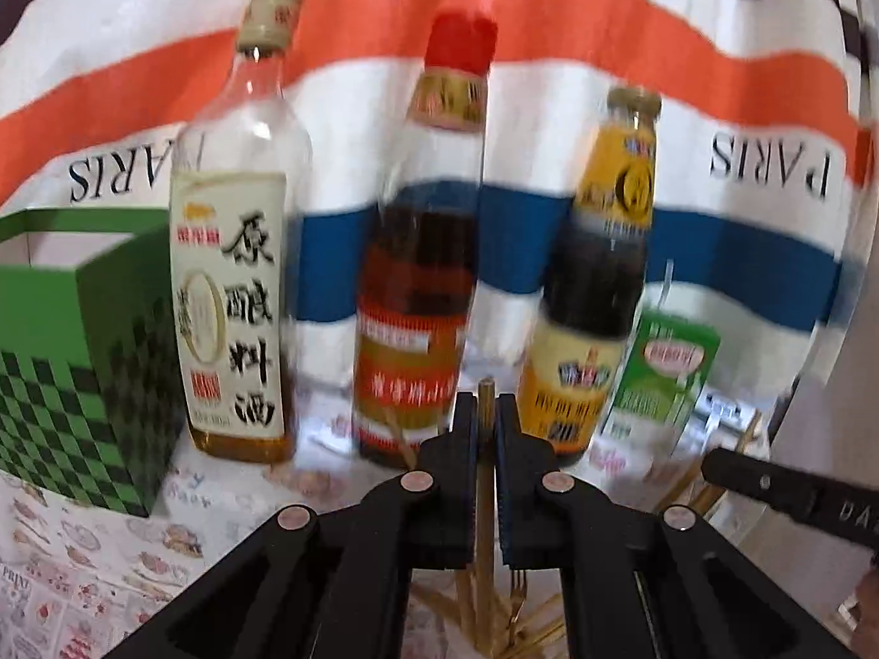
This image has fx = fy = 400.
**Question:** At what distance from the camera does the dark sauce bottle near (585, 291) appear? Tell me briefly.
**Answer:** I'd estimate 8.4 inches.

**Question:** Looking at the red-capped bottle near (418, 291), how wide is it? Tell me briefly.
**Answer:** 2.1 inches wide.

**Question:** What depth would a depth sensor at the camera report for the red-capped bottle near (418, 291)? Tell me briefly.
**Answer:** 7.5 inches or so.

